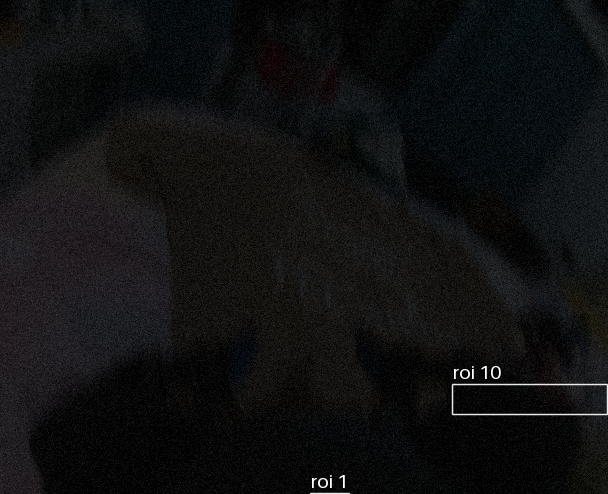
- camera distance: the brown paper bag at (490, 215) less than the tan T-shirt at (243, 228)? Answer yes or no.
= No
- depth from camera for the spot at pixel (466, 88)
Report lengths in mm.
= 1312
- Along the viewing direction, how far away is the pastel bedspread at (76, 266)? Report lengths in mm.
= 188
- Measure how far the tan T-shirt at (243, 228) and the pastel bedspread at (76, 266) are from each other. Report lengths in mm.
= 189
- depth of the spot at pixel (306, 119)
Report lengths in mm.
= 1551
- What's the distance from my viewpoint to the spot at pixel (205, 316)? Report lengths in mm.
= 215
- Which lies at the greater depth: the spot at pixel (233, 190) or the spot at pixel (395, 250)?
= spot at pixel (395, 250)
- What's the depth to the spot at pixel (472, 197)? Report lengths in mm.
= 1774
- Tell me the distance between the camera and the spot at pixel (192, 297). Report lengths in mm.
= 222
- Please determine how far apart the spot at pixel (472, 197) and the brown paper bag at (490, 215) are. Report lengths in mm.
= 209
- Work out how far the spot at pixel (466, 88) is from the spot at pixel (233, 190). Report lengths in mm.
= 1772
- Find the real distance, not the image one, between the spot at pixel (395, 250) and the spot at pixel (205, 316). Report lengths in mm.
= 354
